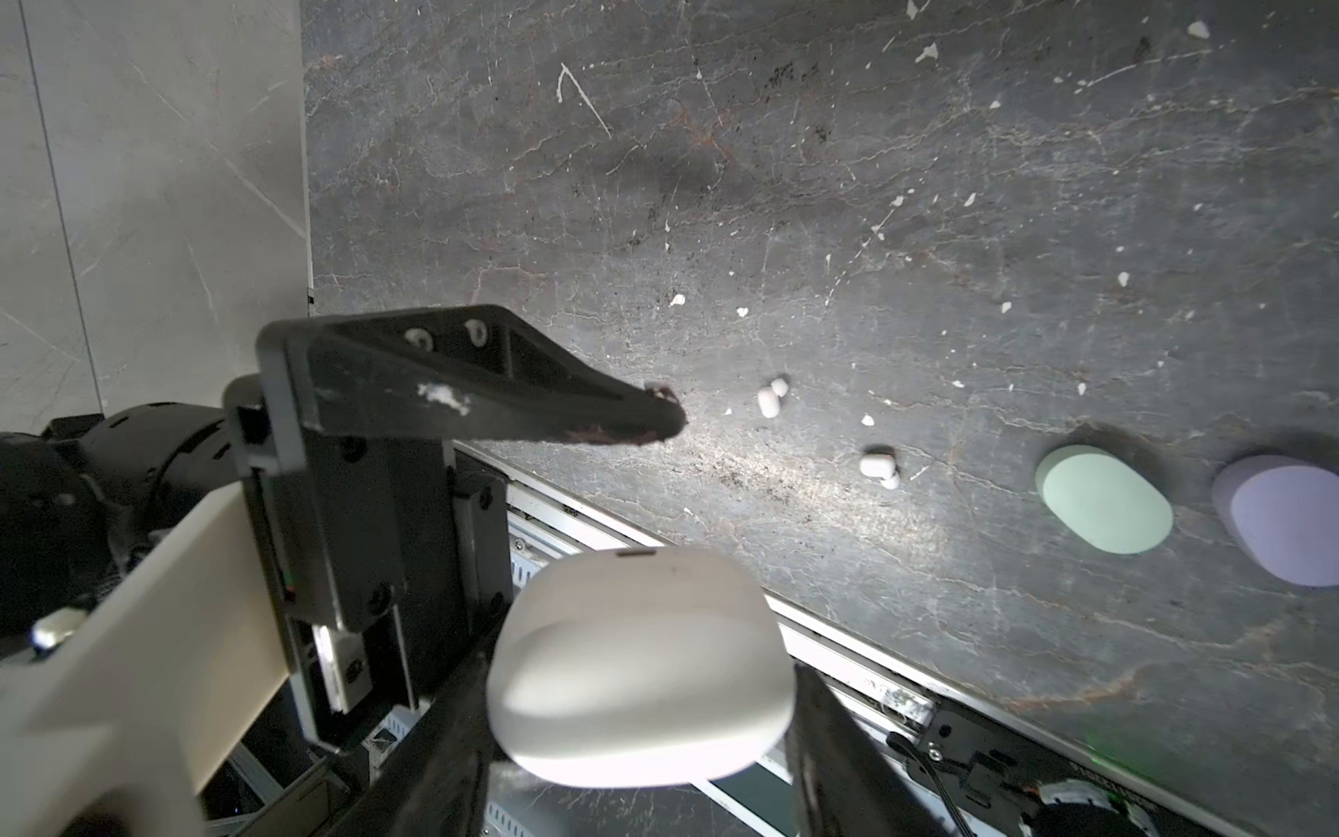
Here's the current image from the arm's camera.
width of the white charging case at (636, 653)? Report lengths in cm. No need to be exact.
6 centimeters
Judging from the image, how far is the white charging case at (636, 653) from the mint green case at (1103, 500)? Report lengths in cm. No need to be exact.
30 centimeters
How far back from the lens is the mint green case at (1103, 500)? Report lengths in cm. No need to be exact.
25 centimeters
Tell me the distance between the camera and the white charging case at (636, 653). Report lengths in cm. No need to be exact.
9 centimeters
